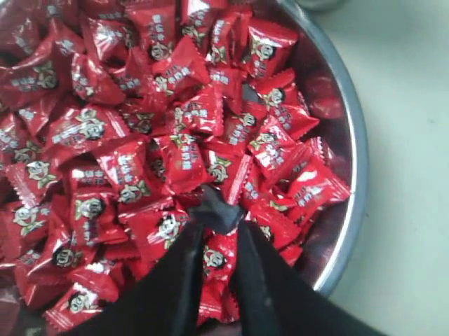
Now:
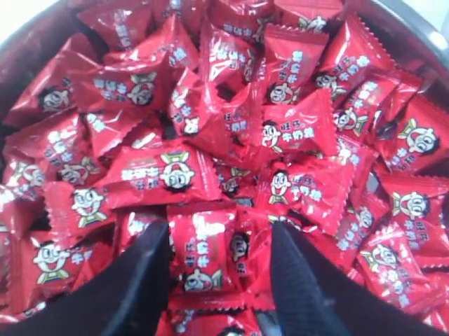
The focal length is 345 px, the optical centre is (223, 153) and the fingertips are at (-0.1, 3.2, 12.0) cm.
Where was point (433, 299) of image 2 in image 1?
[299, 153]
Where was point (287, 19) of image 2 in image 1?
out of view
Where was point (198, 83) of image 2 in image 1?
[86, 60]
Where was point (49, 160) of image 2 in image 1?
[2, 151]
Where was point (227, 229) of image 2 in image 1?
[140, 152]
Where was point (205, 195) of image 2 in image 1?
[117, 135]
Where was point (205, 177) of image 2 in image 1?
[114, 123]
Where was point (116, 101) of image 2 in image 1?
[32, 91]
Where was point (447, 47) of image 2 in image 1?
out of view
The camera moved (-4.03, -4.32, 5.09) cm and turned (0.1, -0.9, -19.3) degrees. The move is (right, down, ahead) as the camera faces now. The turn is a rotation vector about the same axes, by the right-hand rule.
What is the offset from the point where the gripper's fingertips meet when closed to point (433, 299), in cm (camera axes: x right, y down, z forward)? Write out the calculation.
Same point in image 1: (299, 153)
Lens distortion: small
Without the rotation = (299, 153) rotated by (-0.1, 0.9, 19.3) degrees = (300, 180)
Disparity in x = 300 - 433 = -133 px
Pixels from centre = 300 - 223 = 77 px
Depth = (focal length * move right - pixels from centre * move ahead) / disparity = (345 * (-4.03) - 77 * 5.09) / (-133) = (-1390.35 - 391.93) / (-133) = -1782.28 / (-133) = 13.4 cm
Right of the camera = (x - centre x) * depth / focal length = (433 - 223) * 13.4 / 345 = 8.2 cm
Down from the camera = (y - centre y) * depth / focal length = (299 - 153) * 13.4 / 345 = 5.7 cm
From the fingertips = (right, down, depth) - fingertips = (8.2, 5.7, 13.4) - (-0.1, 3.2, 12.0) = (8.3, 2.5, 1.4) cm
Between the fingers? no
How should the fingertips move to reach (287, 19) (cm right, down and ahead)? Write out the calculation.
Same point in image 1: out of view, so can't triangulate
Depth ≈ 15.0 cm
Right of the camera = (x - centre x) * depth / focal length = (287 - 223) * 15.0 / 345 = 2.8 cm
Down from the camera = (y - centre y) * depth / focal length = (19 - 153) * 15.0 / 345 = -5.8 cm
From the fingertips = (right, down, depth) - fingertips = (2.8, -5.8, 15.0) - (-0.1, 3.2, 12.0) = (2.9, -9.0, 3.0) cm
Between the fingers? no
